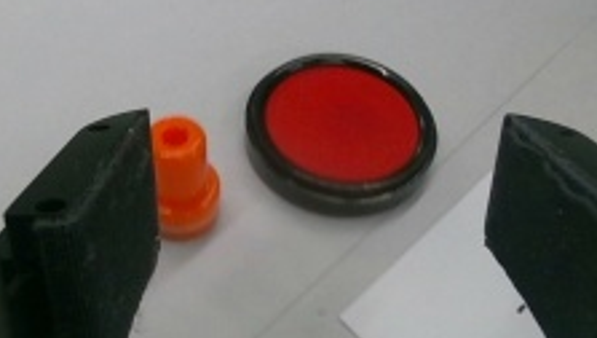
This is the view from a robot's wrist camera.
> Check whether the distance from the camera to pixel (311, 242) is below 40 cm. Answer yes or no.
yes
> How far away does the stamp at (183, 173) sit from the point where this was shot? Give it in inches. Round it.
7 in
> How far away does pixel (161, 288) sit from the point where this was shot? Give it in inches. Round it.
7 in
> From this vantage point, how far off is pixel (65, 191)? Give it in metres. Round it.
0.08 m
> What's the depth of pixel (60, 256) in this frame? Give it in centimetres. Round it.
7 cm
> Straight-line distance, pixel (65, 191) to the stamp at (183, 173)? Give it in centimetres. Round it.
9 cm
